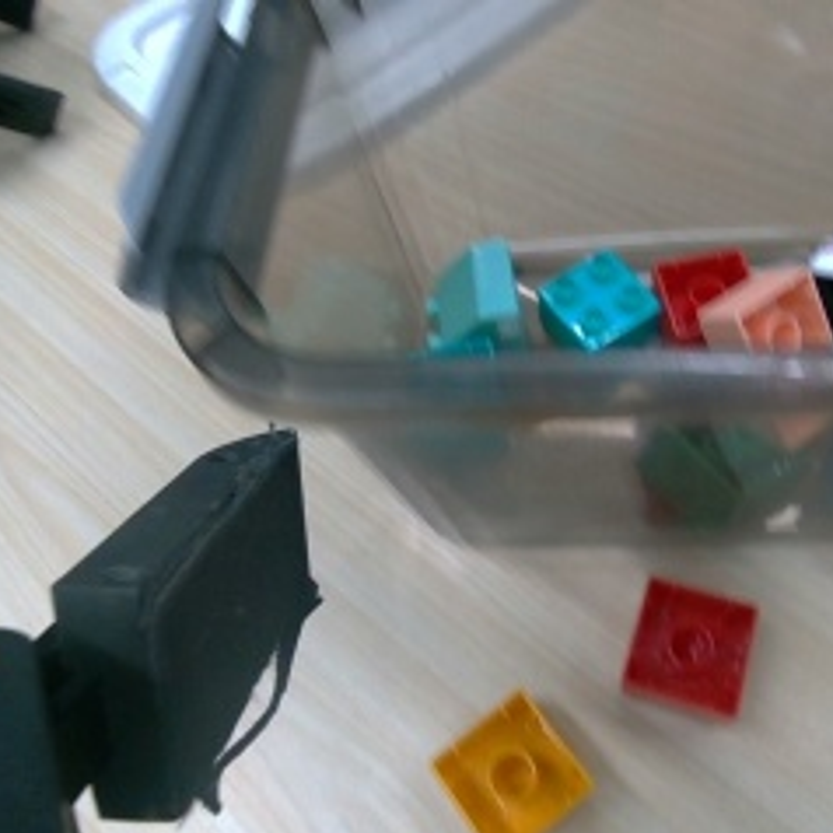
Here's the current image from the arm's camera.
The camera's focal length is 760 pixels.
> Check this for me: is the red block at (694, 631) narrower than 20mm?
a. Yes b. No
b
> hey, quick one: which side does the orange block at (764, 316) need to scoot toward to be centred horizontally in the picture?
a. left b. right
a
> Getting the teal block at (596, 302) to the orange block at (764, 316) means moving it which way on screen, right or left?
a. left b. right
b
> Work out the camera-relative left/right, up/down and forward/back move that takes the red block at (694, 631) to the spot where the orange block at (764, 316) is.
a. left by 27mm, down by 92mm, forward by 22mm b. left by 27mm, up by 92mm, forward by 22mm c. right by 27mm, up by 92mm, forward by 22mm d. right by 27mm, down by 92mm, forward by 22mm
c
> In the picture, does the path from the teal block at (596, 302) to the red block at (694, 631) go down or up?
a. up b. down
b
